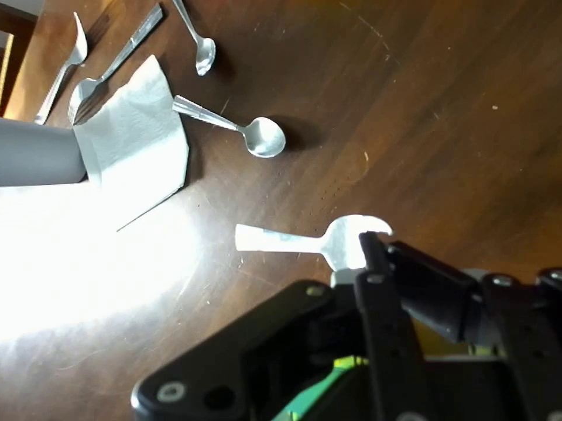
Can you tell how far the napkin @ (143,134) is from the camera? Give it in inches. 19.6
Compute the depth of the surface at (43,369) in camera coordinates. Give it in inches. 26.1
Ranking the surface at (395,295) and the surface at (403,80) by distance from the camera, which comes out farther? surface at (403,80)
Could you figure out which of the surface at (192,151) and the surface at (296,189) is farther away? surface at (192,151)
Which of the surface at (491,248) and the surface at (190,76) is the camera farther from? surface at (190,76)
